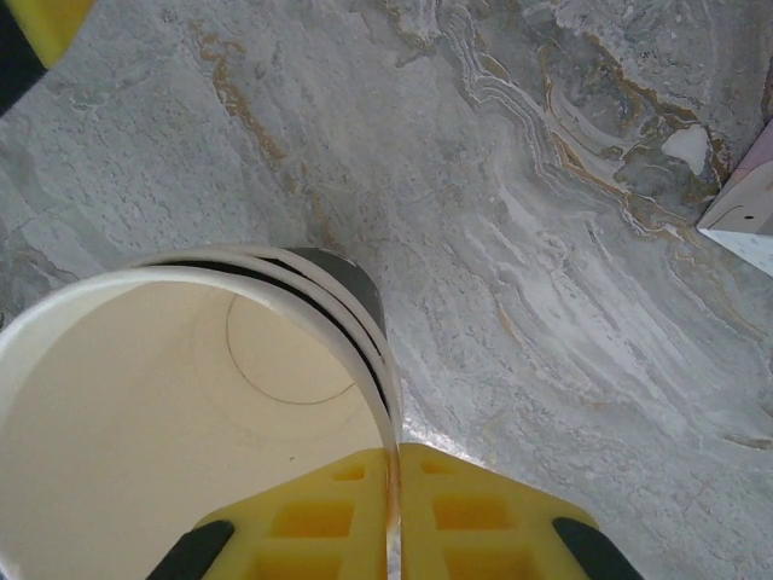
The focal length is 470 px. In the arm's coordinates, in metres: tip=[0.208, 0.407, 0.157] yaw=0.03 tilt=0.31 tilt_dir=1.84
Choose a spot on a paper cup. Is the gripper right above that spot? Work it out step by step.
Paper cup: at (170, 392)
Going straight down, the gripper lands at: (412, 321)
Gap right in the picture ≈ -0.068 m
Gap up in the picture ≈ 0.001 m
Picture right, in the arm's axes = (cos(yaw), sin(yaw)) = (cos(0.03), sin(0.03)) = (1.000, 0.030)
Picture up, in the arm's axes = (-sin(yaw), cos(yaw)) = (-0.030, 1.000)
Move = gap right · picture right + gap up · picture up = -0.068 · (1.000, 0.030) + 0.001 · (-0.030, 1.000) = (-0.068, -0.001) m
Goal = tip + move = (0.208, 0.407) + (-0.068, -0.001) = (0.140, 0.406) m
Length of the move = √((-0.068)² + (-0.001)²) = 0.068 m
Lined up (within 0.02 m)? 0.068 ≥ 0.02, so no
